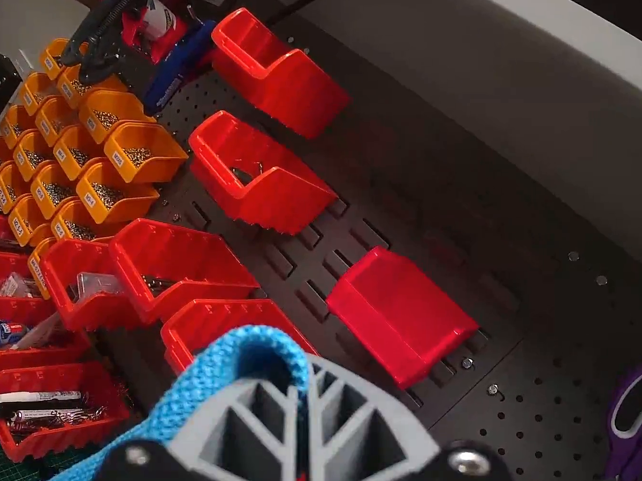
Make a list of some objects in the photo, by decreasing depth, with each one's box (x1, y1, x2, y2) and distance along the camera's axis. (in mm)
1. red plastic bin: [111, 219, 259, 324], 625 mm
2. red plastic bin: [41, 239, 143, 330], 580 mm
3. red plastic bin: [189, 111, 337, 235], 513 mm
4. red plastic bin: [326, 247, 479, 389], 489 mm
5. red plastic bin: [161, 299, 317, 374], 474 mm
6. red plastic bin: [212, 8, 351, 138], 472 mm

